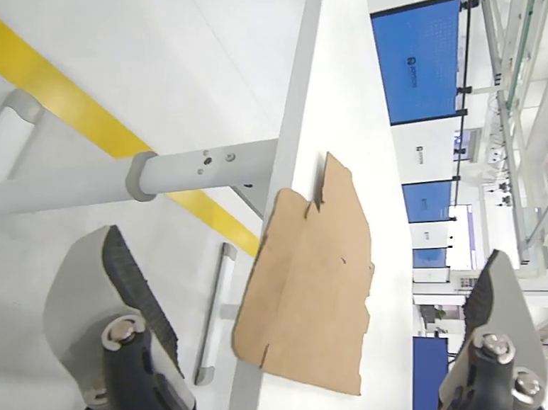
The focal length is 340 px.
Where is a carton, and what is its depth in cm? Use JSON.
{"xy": [311, 282], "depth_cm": 21.1}
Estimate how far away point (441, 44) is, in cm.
325.0
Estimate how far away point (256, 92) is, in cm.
165.0
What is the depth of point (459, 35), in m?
3.37
